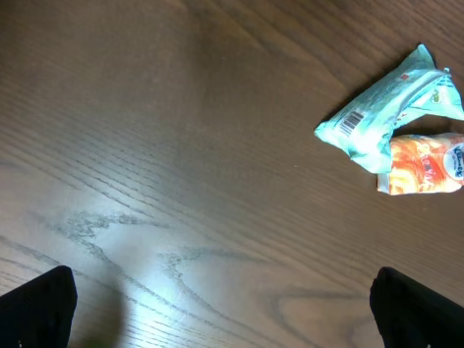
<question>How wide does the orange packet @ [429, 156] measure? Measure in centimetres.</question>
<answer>6.6 centimetres</answer>
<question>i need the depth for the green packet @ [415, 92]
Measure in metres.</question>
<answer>0.261 metres</answer>
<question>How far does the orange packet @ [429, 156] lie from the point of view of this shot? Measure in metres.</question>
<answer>0.290 metres</answer>
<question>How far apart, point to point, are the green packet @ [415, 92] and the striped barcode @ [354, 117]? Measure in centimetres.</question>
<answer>5.0 centimetres</answer>
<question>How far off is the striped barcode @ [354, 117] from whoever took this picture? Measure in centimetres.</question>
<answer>27.8 centimetres</answer>
